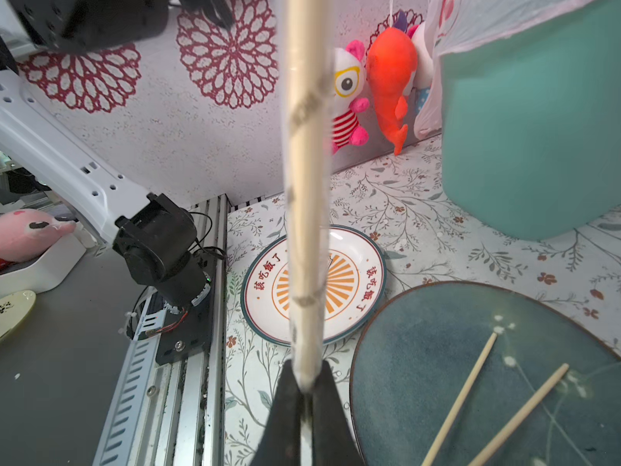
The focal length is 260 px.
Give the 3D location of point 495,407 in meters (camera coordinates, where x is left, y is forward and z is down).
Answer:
(-0.152, 0.219, 0.134)

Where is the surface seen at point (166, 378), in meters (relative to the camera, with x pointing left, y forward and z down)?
(0.175, 0.317, 0.165)

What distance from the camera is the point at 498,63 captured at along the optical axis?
25.9cm

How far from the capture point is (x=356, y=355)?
0.258m

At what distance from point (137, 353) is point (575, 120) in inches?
21.84

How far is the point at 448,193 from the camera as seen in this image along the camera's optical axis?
0.426 metres

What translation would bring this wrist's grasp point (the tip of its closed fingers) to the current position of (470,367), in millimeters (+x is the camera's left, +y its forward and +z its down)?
(-149, 149, 67)

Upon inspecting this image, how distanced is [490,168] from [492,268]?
115 mm

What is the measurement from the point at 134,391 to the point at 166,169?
0.451m

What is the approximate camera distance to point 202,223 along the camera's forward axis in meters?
0.585

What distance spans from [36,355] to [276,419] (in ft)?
1.788

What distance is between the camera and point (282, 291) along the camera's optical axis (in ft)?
1.221

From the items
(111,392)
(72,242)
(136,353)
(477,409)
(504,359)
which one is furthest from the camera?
(72,242)

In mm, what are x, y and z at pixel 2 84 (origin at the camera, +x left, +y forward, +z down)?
(318, 261, -143)

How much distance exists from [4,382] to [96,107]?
0.459 meters

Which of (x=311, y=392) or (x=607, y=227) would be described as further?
(x=607, y=227)

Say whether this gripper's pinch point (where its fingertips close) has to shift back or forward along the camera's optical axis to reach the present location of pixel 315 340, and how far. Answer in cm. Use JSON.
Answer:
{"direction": "back", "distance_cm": 2.4}

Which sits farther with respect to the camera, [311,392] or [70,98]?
[70,98]

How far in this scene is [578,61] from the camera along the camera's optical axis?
215mm

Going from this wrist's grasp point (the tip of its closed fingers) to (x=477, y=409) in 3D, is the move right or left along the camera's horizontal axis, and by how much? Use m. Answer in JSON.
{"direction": "right", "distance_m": 0.140}

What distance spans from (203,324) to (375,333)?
0.753 feet

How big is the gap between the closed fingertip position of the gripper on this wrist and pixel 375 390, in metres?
0.178

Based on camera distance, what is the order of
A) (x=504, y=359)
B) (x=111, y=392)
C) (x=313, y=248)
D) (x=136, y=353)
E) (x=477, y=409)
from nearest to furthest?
1. (x=313, y=248)
2. (x=477, y=409)
3. (x=504, y=359)
4. (x=111, y=392)
5. (x=136, y=353)

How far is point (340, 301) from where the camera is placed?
1.097ft

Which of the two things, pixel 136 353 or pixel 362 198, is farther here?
pixel 362 198

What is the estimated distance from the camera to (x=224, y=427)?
264 millimetres

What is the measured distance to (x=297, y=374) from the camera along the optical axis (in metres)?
0.078
